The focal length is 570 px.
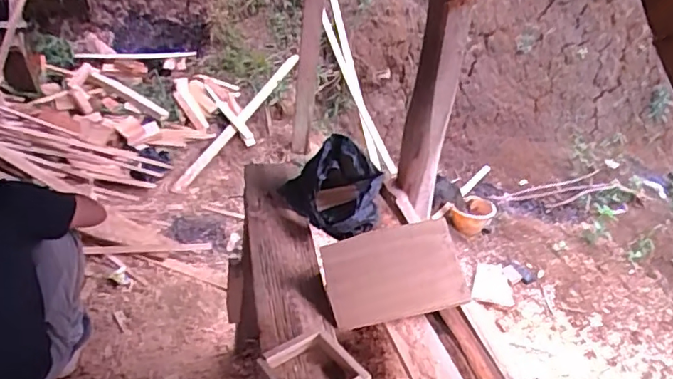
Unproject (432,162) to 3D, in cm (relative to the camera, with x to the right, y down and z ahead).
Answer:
(25.6, -7.1, 150.5)

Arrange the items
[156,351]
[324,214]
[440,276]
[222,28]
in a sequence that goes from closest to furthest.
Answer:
[440,276]
[324,214]
[156,351]
[222,28]

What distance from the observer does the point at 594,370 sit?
242.9 cm

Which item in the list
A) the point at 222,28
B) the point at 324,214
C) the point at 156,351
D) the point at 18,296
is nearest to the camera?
the point at 324,214

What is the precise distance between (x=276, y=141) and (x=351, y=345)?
1.50 meters

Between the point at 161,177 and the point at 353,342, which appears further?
the point at 161,177

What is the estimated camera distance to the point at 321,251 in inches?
47.54

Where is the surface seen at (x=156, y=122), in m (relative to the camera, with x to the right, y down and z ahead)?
(-0.873, -0.323, 2.753)

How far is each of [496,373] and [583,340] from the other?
5.431 ft

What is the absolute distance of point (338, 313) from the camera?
1.16 metres

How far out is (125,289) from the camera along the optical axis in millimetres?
2081

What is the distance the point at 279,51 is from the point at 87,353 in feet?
5.38

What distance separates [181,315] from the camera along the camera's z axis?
204.1 centimetres

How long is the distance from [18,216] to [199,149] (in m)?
1.21

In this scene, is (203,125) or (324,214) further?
(203,125)

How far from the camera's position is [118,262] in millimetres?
2172

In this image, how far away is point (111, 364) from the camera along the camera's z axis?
179.8 centimetres

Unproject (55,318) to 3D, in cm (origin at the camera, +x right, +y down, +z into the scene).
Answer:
(-79.0, 36.3, 159.0)

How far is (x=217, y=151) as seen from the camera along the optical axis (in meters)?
2.69

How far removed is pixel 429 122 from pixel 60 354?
1166 mm

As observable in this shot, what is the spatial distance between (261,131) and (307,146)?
0.26 metres

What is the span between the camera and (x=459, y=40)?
129.7 cm

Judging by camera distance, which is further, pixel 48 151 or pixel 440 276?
pixel 48 151
